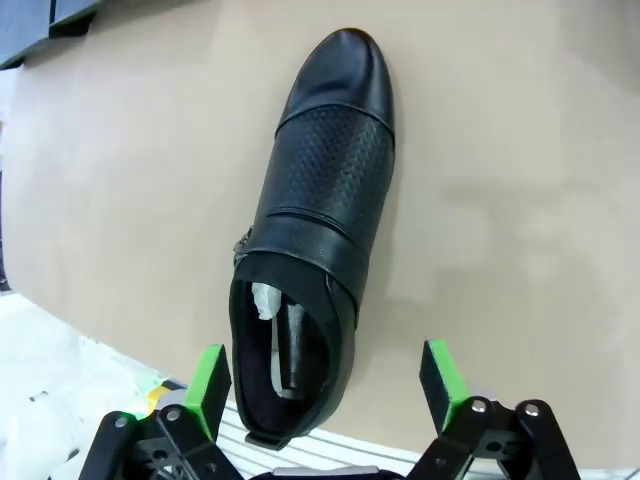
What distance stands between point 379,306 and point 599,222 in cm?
17.2

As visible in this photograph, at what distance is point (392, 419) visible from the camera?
0.868ft

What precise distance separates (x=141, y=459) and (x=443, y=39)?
0.28 meters

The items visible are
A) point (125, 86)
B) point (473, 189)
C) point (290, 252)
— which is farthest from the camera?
point (125, 86)

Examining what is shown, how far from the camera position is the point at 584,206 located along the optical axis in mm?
200

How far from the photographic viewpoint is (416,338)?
0.25 meters

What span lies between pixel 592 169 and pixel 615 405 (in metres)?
0.19

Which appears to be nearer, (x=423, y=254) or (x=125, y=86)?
(x=423, y=254)

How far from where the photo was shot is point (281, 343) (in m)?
0.21

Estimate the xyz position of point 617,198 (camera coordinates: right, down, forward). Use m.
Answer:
(0.206, -0.034, 0.190)

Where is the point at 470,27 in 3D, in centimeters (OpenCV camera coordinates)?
(10.7, -15.6, 21.0)

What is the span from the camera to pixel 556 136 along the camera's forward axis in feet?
0.66

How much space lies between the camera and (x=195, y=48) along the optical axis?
0.28m

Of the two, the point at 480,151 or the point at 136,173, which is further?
the point at 136,173

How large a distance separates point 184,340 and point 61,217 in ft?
0.79

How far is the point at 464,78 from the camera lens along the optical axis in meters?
0.22

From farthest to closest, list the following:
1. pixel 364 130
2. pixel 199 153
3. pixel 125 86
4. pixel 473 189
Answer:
1. pixel 125 86
2. pixel 199 153
3. pixel 473 189
4. pixel 364 130

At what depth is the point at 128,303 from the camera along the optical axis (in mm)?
347

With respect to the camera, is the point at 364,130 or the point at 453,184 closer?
the point at 364,130

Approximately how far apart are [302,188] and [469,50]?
0.514ft

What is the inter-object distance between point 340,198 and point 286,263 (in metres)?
0.05

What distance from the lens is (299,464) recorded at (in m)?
0.47

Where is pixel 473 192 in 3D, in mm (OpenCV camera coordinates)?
(102, -37, 226)
